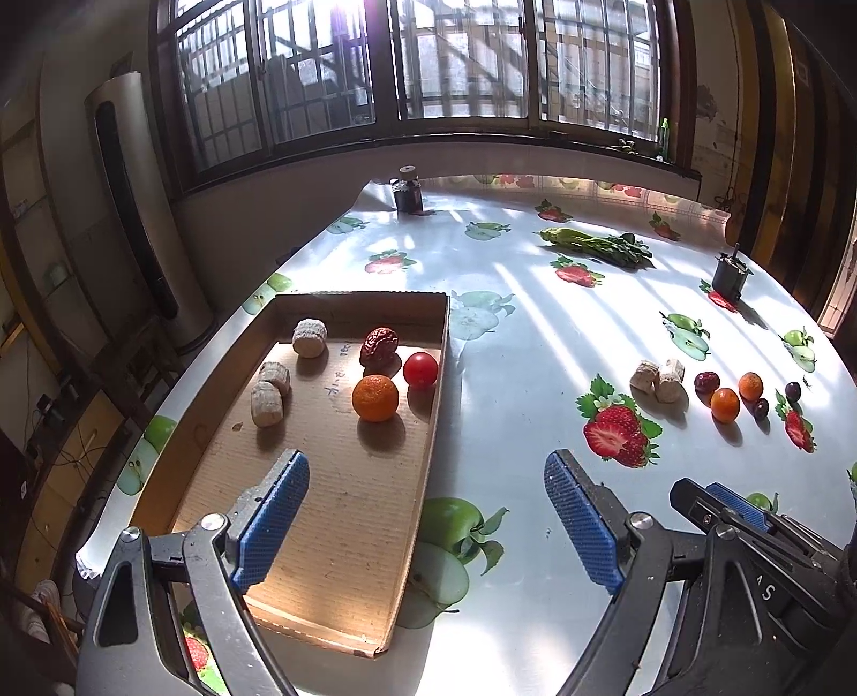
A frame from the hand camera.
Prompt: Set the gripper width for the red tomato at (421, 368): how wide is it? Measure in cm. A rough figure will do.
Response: 3 centimetres

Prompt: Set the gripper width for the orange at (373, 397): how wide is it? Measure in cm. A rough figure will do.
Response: 4 centimetres

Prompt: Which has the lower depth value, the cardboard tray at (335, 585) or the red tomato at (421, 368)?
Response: the cardboard tray

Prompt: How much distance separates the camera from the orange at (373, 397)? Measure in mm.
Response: 238 millimetres

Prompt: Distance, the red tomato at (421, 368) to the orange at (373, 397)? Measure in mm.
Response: 48 millimetres

